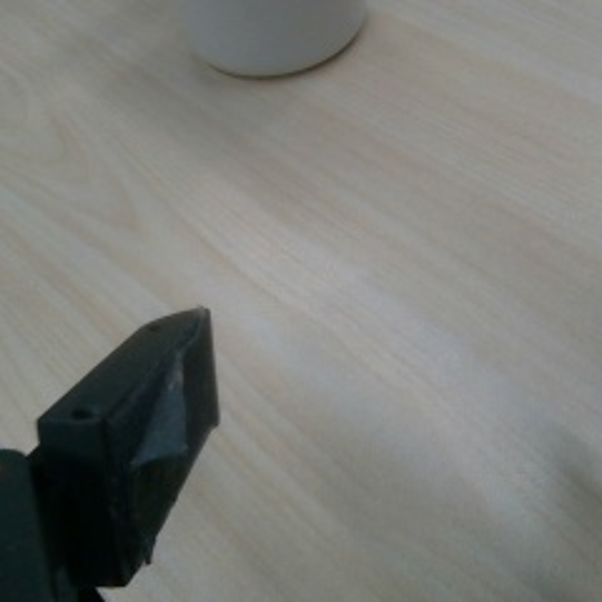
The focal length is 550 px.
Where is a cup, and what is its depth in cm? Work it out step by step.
Location: (272, 31)
Opposite edges: (186, 38), (354, 38)
Size in the image = 354 − 186 = 168 px
Physical size ≈ 6.1 cm
Depth = focal length × physical size ÷ size in the image = 550 × 6.1 ÷ 168 = 20.0 cm
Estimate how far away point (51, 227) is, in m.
0.170
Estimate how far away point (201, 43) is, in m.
0.196
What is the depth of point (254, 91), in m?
0.194
